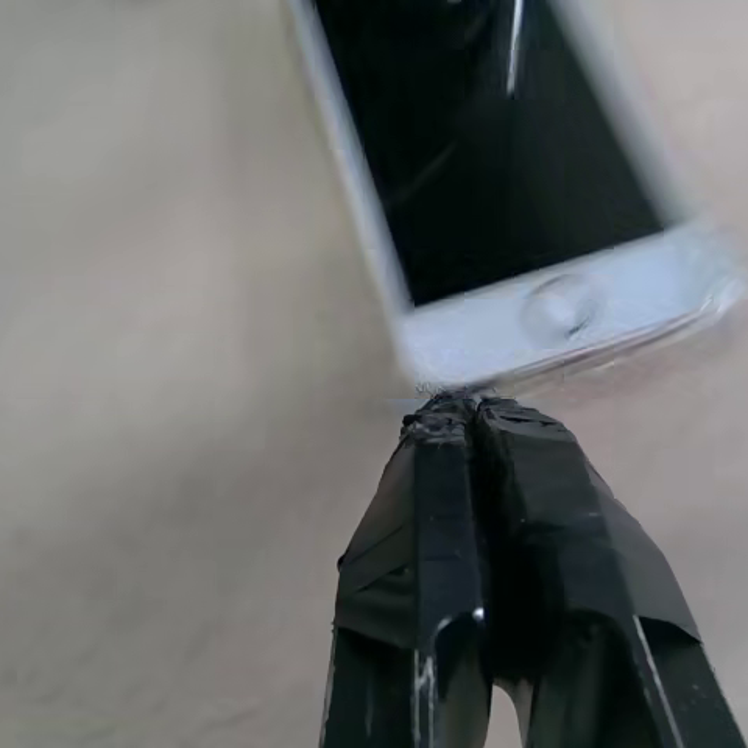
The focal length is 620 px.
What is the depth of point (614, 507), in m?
0.07
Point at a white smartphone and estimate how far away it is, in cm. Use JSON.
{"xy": [516, 265], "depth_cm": 11.4}
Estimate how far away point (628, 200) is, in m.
0.11
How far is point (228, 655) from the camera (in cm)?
10.2
